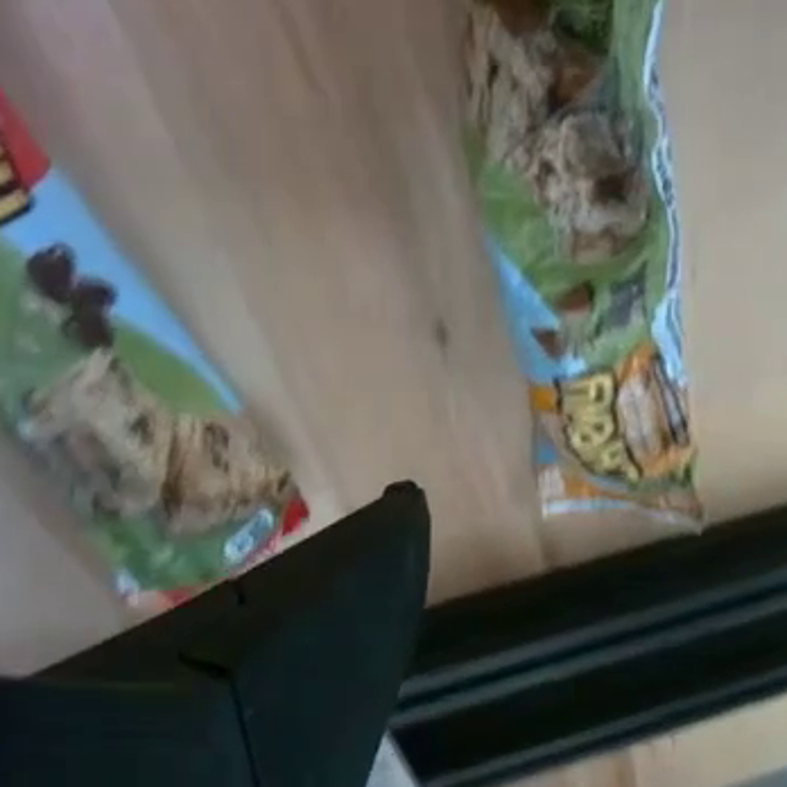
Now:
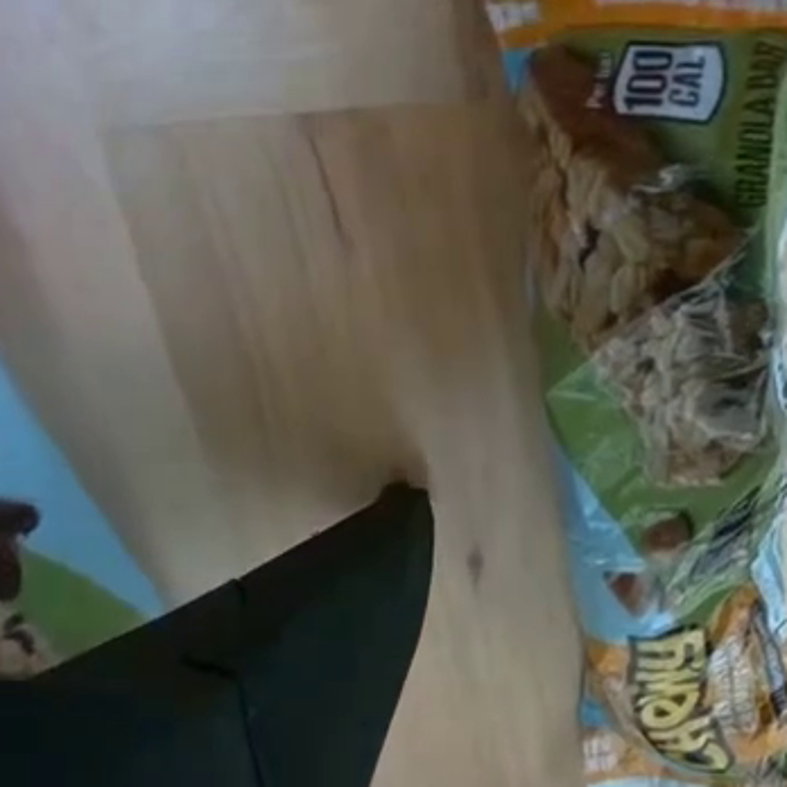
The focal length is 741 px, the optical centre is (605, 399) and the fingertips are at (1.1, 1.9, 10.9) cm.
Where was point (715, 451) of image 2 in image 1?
[608, 233]
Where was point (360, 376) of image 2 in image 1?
[327, 173]
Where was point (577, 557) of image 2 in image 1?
[512, 320]
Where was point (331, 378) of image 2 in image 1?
[302, 171]
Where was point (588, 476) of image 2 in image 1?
[512, 256]
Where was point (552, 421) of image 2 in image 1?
[483, 215]
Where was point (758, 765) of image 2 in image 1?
[662, 477]
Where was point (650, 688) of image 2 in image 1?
[575, 419]
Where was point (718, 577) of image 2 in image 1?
[621, 334]
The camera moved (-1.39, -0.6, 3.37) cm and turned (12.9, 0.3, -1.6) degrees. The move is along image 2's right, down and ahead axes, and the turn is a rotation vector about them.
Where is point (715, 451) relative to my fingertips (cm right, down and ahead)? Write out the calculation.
Same point in image 1: (608, 233)
Lens distortion: small
Corrected for the turn = (608, 233) rotated by (-12.9, -0.3, 1.6) degrees = (606, 403)
Parallax in x = 606 - 715 = -109 px
Pixels from centre = 606 - 605 = 1 px
Depth = (focal length × move right - pixels from centre × move ahead) / parallax = (741 × (-1.39) - 1 × 3.37) / (-109) = (-1029.99 - 3.37) / (-109) = -1033.36 / (-109) = 9.5 cm
Right of the camera = (x - centre x) × depth / focal length = (715 - 605) × 9.5 / 741 = 1.4 cm
Down from the camera = (y - centre y) × depth / focal length = (451 - 399) × 9.5 / 741 = 0.7 cm
From the fingertips = (right, down, depth) - fingertips = (1.4, 0.7, 9.5) - (1.1, 1.9, 10.9) = (0.3, -1.2, -1.4) cm
Between the fingers? maybe
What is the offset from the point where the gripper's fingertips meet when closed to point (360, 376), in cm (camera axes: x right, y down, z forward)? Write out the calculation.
Same point in image 1: (327, 173)
Lens distortion: small, but the shift is too small to rely on once the turn is undone
Depth by eye ≈ 9.9 cm
Right of the camera = (x - centre x) × depth / focal length = (360 - 605) × 9.9 / 741 = -3.3 cm
Down from the camera = (y - centre y) × depth / focal length = (376 - 399) × 9.9 / 741 = -0.3 cm
From the fingertips = (right, down, depth) - fingertips = (-3.3, -0.3, 9.9) - (1.1, 1.9, 10.9) = (-4.4, -2.2, -1.0) cm
Between the fingers? no
